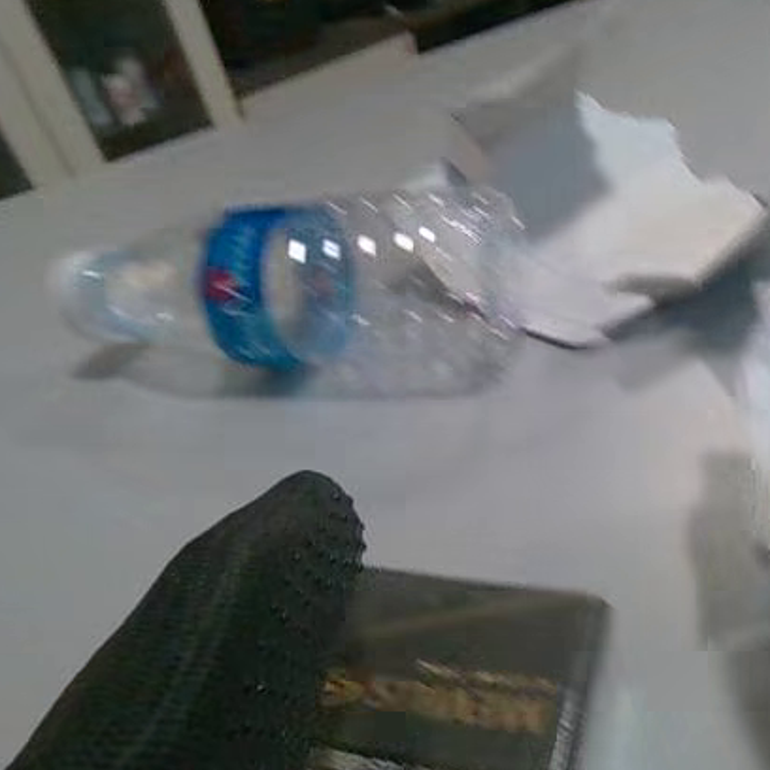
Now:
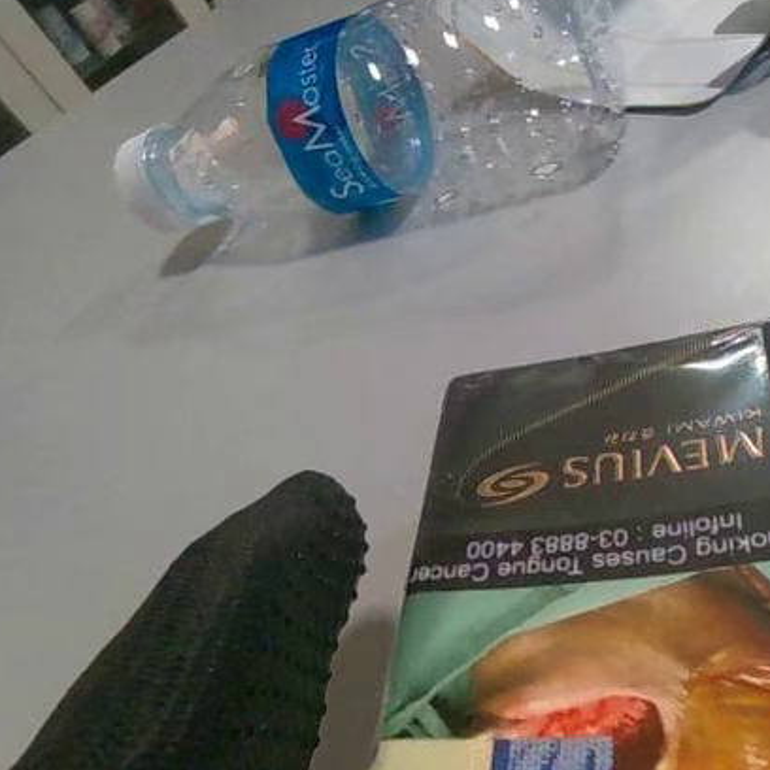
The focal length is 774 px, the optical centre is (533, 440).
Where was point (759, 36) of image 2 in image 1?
[650, 301]
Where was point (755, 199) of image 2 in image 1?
[604, 448]
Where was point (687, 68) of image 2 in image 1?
[585, 309]
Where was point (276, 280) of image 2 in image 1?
[175, 411]
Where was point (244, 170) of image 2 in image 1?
[167, 310]
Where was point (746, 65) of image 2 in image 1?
[633, 321]
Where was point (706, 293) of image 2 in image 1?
[535, 530]
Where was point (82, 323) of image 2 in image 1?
out of view
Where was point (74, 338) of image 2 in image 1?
out of view
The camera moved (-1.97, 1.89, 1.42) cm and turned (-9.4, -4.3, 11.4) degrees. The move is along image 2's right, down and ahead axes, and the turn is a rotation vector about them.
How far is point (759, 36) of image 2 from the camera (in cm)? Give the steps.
Match in image 1: (650, 301)
Lens distortion: small
Without the rotation = (650, 301) rotated by (9.4, 4.3, -11.4) degrees = (672, 135)
Parallax in y = 135 - 36 = 99 px
Pixels from centre = 135 - 440 = -305 px
Depth = (focal length * move down - pixels from centre * move ahead) / parallax = (774 * 1.89 - (-305) * 1.42) / 99 = (1462.86 - (-433.1)) / 99 = 1895.96 / 99 = 19.2 cm
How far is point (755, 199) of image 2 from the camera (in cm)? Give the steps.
Match in image 1: (604, 448)
Lens distortion: small
Without the rotation = (604, 448) rotated by (9.4, 4.3, -11.4) degrees = (652, 300)
Parallax in x = 652 - 755 = -103 px
Pixels from centre = 652 - 533 = 119 px
Depth = (focal length * move right - pixels from centre * move ahead) / parallax = (774 * (-1.97) - 119 * 1.42) / (-103) = (-1524.78 - 168.98) / (-103) = -1693.76 / (-103) = 16.4 cm
